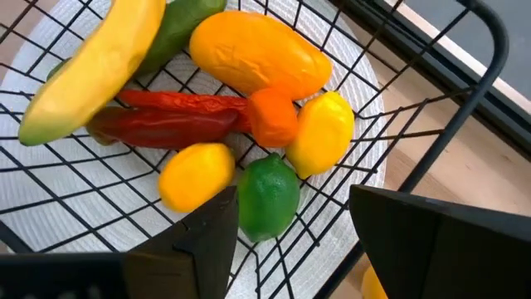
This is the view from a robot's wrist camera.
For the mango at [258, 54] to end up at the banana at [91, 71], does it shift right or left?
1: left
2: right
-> 1: left
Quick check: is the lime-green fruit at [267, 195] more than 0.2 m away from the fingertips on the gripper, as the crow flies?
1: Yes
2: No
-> 2: No
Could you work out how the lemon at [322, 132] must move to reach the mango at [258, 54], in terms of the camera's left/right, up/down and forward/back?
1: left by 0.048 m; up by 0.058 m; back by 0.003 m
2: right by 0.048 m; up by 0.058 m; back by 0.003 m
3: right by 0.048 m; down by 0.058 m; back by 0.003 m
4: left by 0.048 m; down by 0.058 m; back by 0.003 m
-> 1: left by 0.048 m; up by 0.058 m; back by 0.003 m
